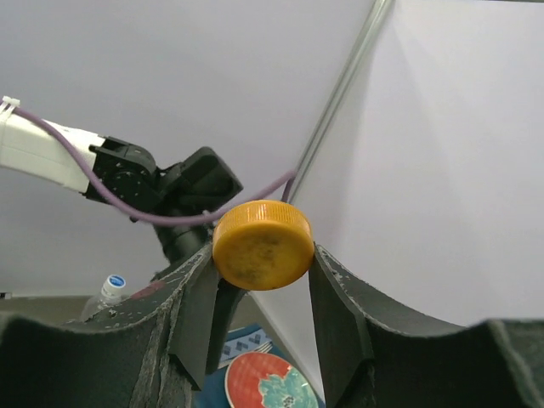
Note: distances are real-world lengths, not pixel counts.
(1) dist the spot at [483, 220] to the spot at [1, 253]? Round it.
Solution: 98 centimetres
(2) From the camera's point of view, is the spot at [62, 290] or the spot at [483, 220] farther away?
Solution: The spot at [62, 290]
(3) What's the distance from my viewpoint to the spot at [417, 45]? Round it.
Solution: 79 centimetres
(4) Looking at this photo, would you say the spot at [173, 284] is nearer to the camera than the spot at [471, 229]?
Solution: Yes
